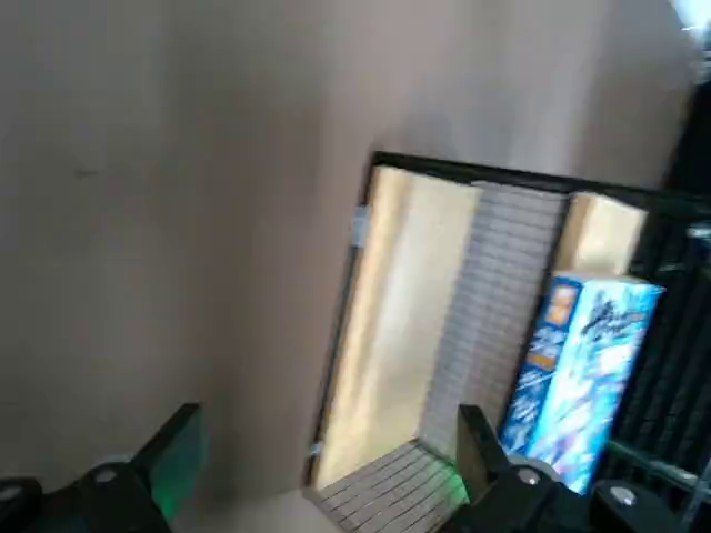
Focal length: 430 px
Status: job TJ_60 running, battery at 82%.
depth check: the spot at (131, 98) vs the spot at (300, 150), which is farther
Answer:
Between the spot at (131, 98) and the spot at (300, 150), the more distant from the lens is the spot at (300, 150).
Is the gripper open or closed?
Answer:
The gripper is open, with its two fingers apart.
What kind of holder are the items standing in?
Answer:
They are standing in a dark-framed rack with mesh or slatted panels.
What's the z-distance of the shelf near (400, 332) from the camera? A rough figure will do.
Answer:
The camera sees the shelf near (400, 332) at a depth of 414 mm.
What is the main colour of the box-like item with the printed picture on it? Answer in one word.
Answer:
Blue
dist the spot at (292, 179) to the spot at (139, 176)? A rough figure will do.
Answer:
The distance from the spot at (292, 179) to the spot at (139, 176) is 98 mm.
Please estimate how far the shelf near (400, 332) lies from the spot at (131, 98). A rough figure will do.
Answer:
distance from the shelf near (400, 332) to the spot at (131, 98) is roughly 294 mm
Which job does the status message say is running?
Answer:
Job TJ_60
